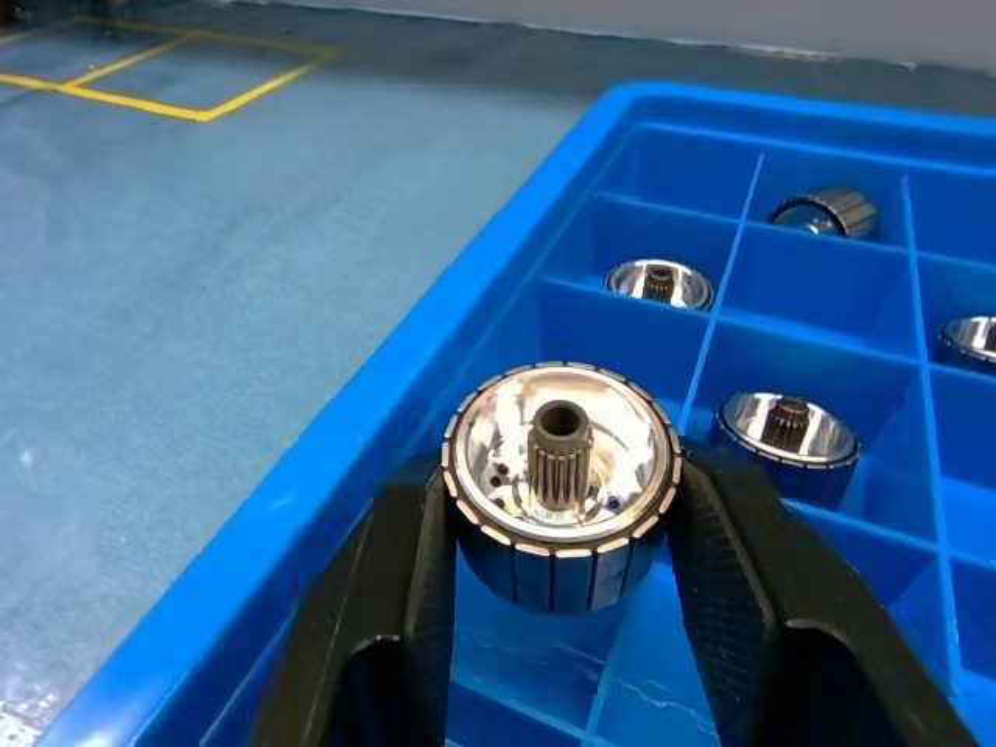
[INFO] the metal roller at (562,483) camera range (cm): 9
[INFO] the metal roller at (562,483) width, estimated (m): 0.03
